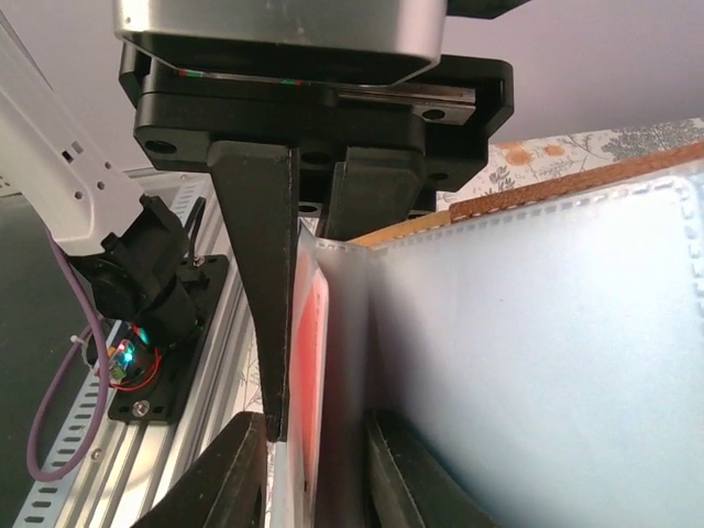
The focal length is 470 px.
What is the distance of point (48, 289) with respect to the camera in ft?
1.800

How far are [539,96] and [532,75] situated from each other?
0.097 ft

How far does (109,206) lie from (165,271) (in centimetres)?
7.1

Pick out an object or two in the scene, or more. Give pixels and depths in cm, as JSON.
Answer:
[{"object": "red-white plastic card", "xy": [311, 330], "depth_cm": 9.2}]

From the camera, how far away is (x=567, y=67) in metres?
0.560

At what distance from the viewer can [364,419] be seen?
9.0 centimetres

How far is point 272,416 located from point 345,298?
1.80 inches

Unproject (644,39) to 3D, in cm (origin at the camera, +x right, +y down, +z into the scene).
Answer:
(31.3, -24.2, 53.5)

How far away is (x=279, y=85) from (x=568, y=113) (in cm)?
58.1

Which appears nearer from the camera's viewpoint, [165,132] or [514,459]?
[514,459]

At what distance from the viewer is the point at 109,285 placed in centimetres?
35.5

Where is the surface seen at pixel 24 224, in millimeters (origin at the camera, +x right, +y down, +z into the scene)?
(-489, -59, 662)

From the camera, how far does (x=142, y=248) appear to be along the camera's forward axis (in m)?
0.358

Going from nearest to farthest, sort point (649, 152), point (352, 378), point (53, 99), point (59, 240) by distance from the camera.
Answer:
point (352, 378), point (53, 99), point (59, 240), point (649, 152)

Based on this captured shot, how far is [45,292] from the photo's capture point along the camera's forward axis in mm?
546

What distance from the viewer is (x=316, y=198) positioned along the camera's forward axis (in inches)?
6.17

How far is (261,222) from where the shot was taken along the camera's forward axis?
111mm

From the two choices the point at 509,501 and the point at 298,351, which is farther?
the point at 298,351
